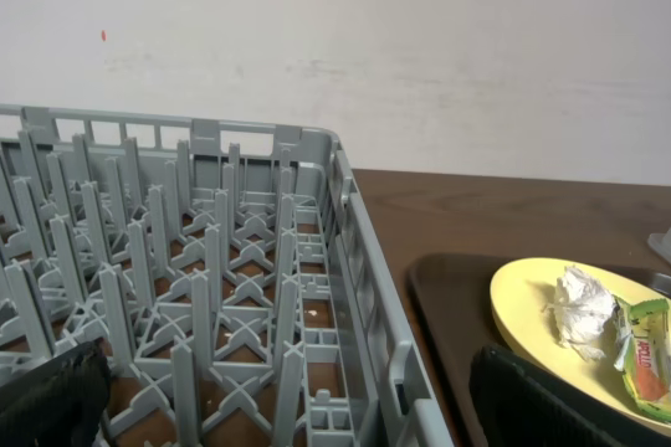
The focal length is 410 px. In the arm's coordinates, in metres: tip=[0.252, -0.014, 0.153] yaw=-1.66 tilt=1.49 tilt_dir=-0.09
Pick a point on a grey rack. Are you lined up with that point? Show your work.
Grey rack: at (30, 286)
Spot straight below the gripper: below the image
Gap right in the image ≈ -0.145 m
Gap up in the image ≈ 0.122 m
Image right, in the arm's axes = (cos(yaw), sin(yaw)) = (cos(-1.66), sin(-1.66)) = (-0.089, -0.996)
Image up, in the arm's axes = (-sin(yaw), cos(yaw)) = (0.996, -0.089)
Move = gap right × image right + gap up × image up = -0.145 × (-0.089, -0.996) + 0.122 × (0.996, -0.089) = (0.134, 0.134) m
Goal = tip + move = (0.252, -0.014) + (0.134, 0.134) = (0.386, 0.120) m
Distance to move = √(0.134² + 0.134²) = 0.190 m
Lined up (within 0.02 m)? 0.190 ≥ 0.02, so no
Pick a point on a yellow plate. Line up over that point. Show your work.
Yellow plate: at (524, 279)
Spot straight below the gripper: below the image
Gap right in the image ≈ 0.244 m
Gap up in the image ≈ 0.243 m
Image right, in the arm's axes = (cos(yaw), sin(yaw)) = (cos(-1.66), sin(-1.66)) = (-0.089, -0.996)
Image up, in the arm's axes = (-sin(yaw), cos(yaw)) = (0.996, -0.089)
Move = gap right × image right + gap up × image up = 0.244 × (-0.089, -0.996) + 0.243 × (0.996, -0.089) = (0.220, -0.265) m
Goal = tip + move = (0.252, -0.014) + (0.220, -0.265) = (0.472, -0.279) m
Distance to move = √(0.220² + (-0.265)²) = 0.344 m
Lined up to begin with (within 0.02 m)? 0.344 ≥ 0.02, so no
